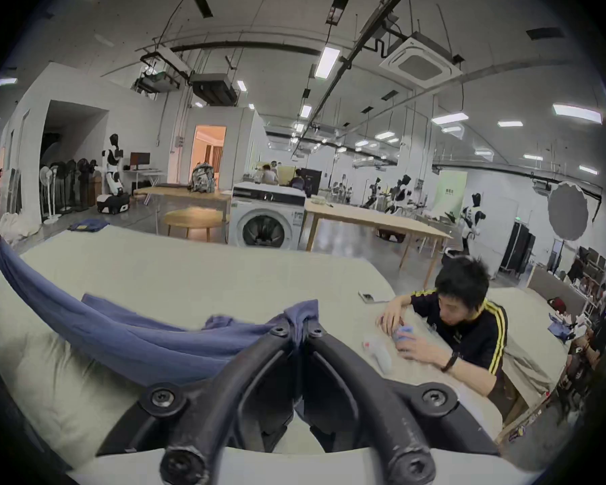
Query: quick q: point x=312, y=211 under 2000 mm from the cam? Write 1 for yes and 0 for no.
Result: 1
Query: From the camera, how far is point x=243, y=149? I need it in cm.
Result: 550.9 cm
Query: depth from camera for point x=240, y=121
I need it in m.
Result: 5.153 m
